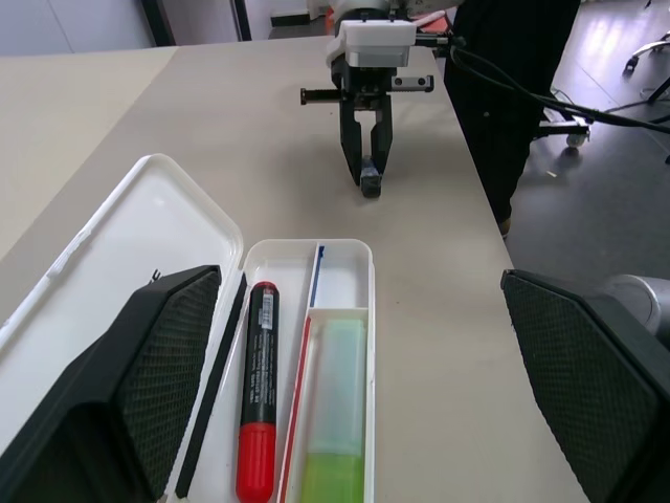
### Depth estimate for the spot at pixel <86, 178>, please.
roughly 0.417 m

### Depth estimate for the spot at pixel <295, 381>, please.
roughly 0.213 m

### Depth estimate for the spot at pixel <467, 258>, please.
roughly 0.287 m

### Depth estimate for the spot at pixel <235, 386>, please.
roughly 0.226 m

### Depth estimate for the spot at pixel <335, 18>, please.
roughly 0.310 m

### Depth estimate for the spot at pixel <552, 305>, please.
roughly 0.080 m

